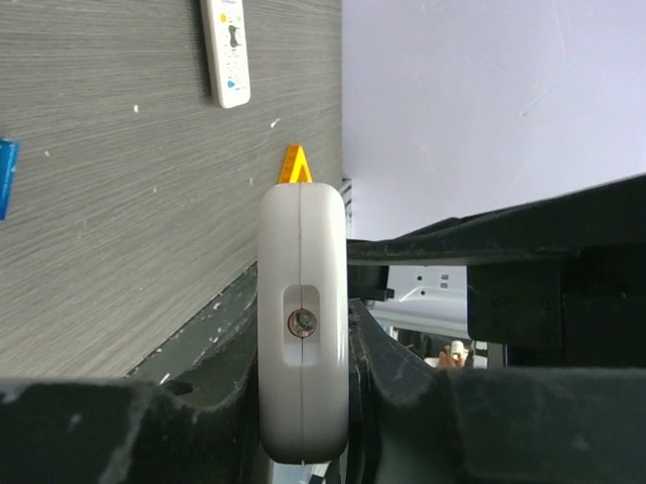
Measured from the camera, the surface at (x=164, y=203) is 35 cm away.
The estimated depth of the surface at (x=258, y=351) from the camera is 8 cm.
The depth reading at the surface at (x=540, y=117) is 73 cm.
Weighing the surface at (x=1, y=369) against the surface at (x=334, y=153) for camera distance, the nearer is the surface at (x=1, y=369).
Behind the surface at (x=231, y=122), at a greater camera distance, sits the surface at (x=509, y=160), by 33 cm.
